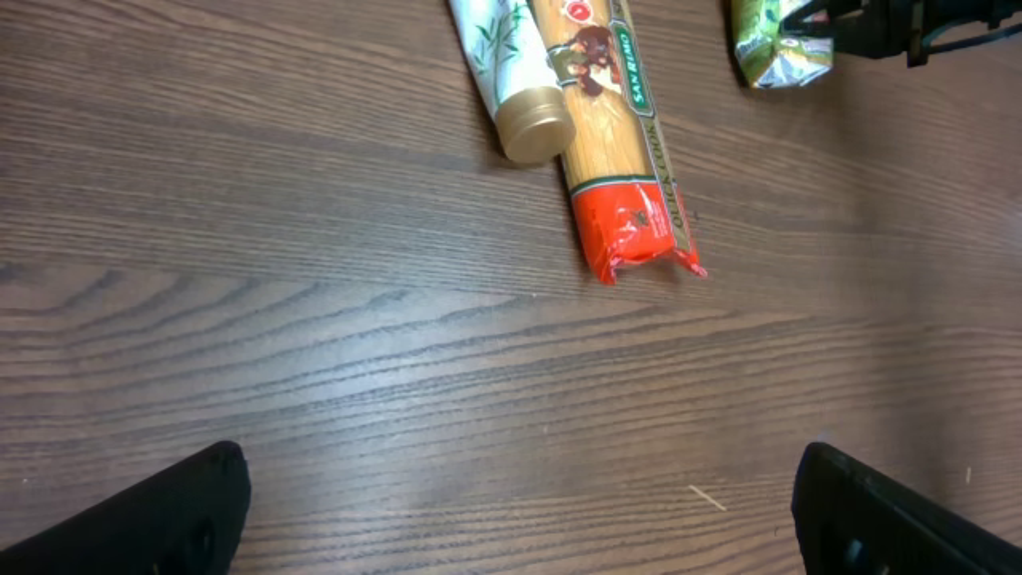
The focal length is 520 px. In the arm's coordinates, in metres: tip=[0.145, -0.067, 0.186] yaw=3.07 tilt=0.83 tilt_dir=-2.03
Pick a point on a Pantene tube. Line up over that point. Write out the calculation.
Pantene tube: at (502, 42)
Where the gripper would land: (363, 452)
Gap right in the image ≈ 0.058 m
Gap up in the image ≈ 0.253 m
Image right, in the arm's axes = (cos(yaw), sin(yaw)) = (cos(3.07), sin(3.07)) = (-0.997, 0.072)
Image up, in the arm's axes = (-sin(yaw), cos(yaw)) = (-0.072, -0.997)
Move = gap right × image right + gap up × image up = 0.058 × (-0.997, 0.072) + 0.253 × (-0.072, -0.997) = (-0.076, -0.248) m
New position = tip + move = (0.145, -0.067) + (-0.076, -0.248) = (0.069, -0.315) m
Length of the move = √((-0.076)² + (-0.248)²) = 0.259 m
Already lined up (within 0.02 m)? 0.259 ≥ 0.02, so no
